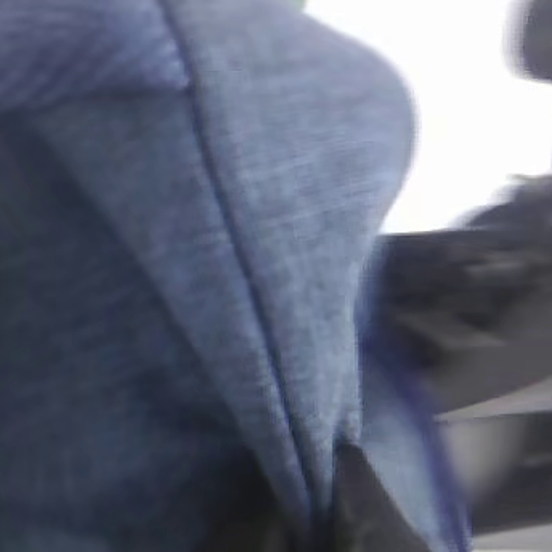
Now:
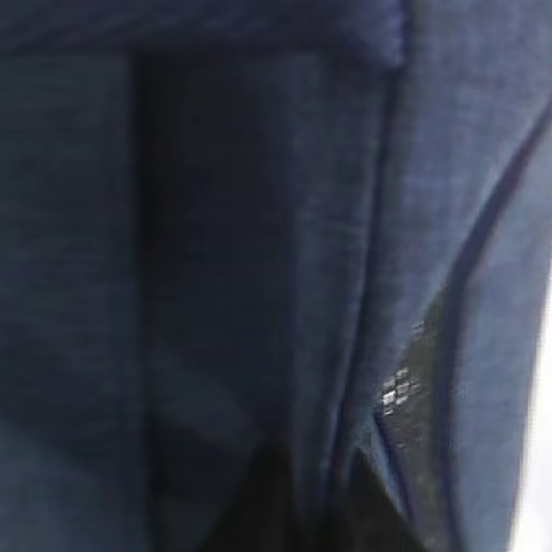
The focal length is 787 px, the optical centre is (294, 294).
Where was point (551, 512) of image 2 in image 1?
out of view
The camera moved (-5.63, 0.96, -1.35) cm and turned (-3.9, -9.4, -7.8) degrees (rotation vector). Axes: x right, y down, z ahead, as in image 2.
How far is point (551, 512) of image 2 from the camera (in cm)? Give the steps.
Same point in image 1: out of view, so can't triangulate
Depth by eye ~ 48.2 cm
